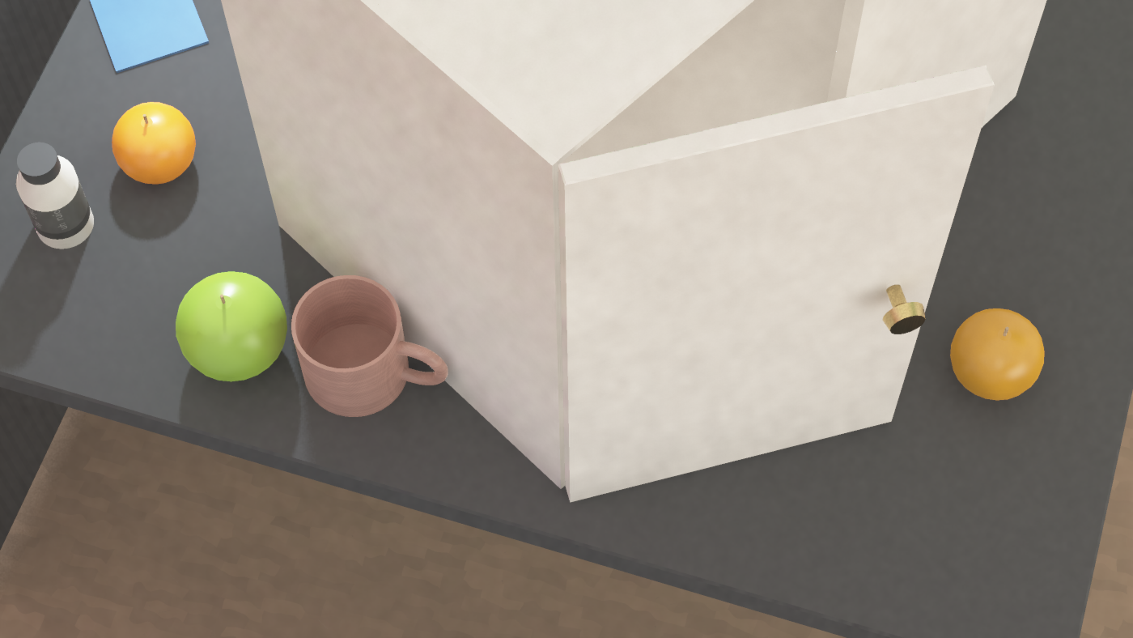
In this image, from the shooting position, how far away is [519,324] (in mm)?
1370

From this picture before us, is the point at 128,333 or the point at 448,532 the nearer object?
the point at 128,333

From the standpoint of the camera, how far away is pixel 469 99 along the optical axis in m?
1.176

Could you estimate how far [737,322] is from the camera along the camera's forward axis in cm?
135.1

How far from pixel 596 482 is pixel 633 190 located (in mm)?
400

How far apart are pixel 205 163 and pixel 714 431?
0.484m

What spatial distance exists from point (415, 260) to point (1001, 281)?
0.478m

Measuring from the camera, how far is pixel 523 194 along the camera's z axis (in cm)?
121.1

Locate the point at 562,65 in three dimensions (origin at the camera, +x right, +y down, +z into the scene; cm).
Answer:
(-0.3, -14.3, 118.0)

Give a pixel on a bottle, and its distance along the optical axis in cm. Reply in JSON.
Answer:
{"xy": [53, 197], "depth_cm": 158.6}

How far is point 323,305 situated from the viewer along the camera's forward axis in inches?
61.75

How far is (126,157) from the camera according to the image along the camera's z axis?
163.3 cm

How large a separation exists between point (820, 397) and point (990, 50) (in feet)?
0.986

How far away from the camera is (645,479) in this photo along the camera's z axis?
154.1 cm

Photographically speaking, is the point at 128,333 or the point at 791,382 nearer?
the point at 791,382

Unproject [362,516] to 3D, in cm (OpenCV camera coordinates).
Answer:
(-21.5, 20.8, 220.5)

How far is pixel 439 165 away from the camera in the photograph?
128.6cm

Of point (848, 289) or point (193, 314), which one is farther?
point (193, 314)
